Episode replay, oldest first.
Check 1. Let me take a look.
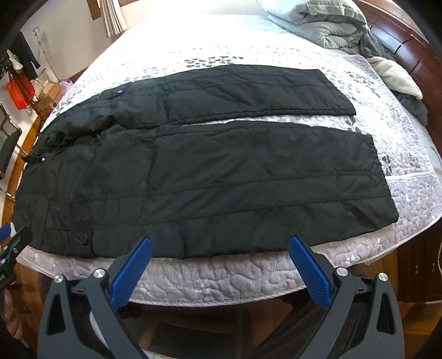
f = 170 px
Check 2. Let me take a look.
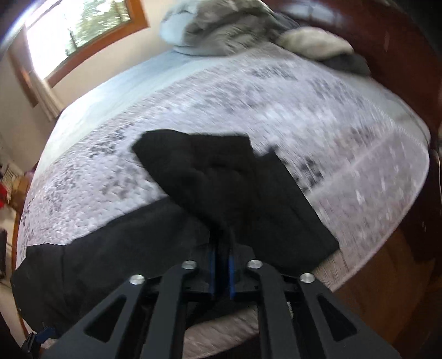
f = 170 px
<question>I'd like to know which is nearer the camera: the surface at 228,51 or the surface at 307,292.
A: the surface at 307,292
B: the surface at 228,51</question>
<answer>A</answer>
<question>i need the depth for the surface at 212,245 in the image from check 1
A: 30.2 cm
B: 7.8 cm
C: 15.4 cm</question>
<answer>C</answer>
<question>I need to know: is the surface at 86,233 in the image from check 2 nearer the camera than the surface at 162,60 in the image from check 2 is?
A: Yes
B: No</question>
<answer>A</answer>
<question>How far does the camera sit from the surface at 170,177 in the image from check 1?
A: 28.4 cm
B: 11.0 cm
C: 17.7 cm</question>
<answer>C</answer>
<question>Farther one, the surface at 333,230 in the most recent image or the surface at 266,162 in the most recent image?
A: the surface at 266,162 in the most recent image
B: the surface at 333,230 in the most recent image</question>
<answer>A</answer>
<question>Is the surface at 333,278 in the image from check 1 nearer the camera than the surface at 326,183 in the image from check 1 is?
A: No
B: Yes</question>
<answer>B</answer>
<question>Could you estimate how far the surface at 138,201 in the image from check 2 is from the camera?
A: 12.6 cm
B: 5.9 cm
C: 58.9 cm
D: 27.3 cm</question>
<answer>D</answer>
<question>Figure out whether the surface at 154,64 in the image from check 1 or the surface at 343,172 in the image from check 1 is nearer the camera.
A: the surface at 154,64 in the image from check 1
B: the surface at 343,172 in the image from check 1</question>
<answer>B</answer>
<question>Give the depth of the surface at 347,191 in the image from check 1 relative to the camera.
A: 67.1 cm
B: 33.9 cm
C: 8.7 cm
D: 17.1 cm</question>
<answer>D</answer>
